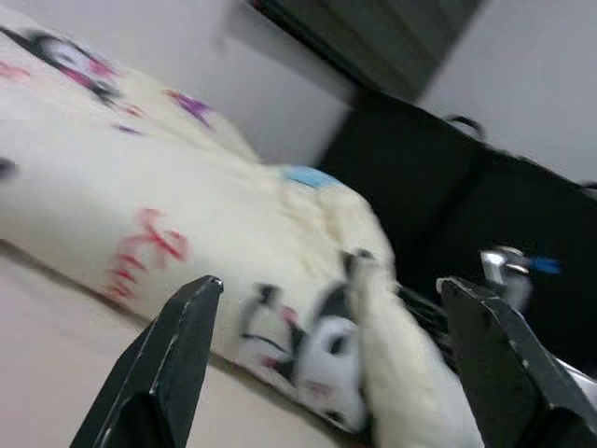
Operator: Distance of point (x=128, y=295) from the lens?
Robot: about 318 mm
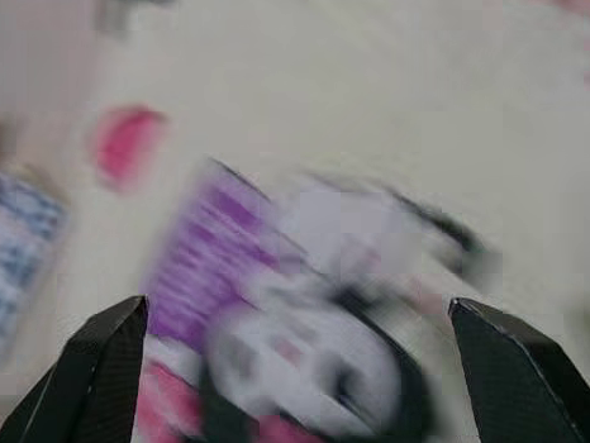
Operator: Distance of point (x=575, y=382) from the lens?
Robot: about 79 mm
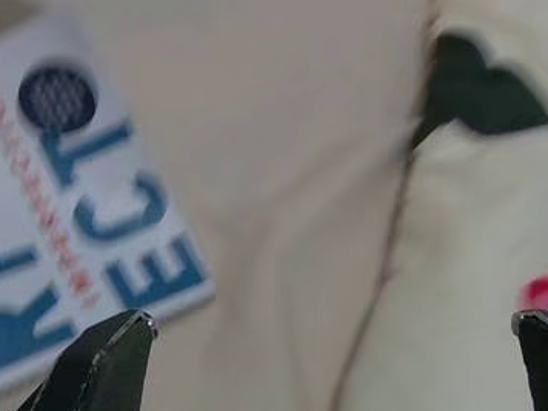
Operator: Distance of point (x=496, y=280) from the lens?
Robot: about 258 mm
